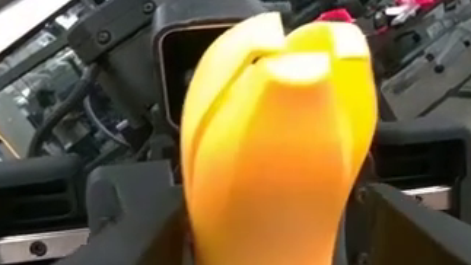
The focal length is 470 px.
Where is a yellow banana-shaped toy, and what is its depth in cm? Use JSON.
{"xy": [279, 121], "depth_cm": 8.3}
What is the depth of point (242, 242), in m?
0.088
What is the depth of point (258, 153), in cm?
8.2
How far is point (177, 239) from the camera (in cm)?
9.2
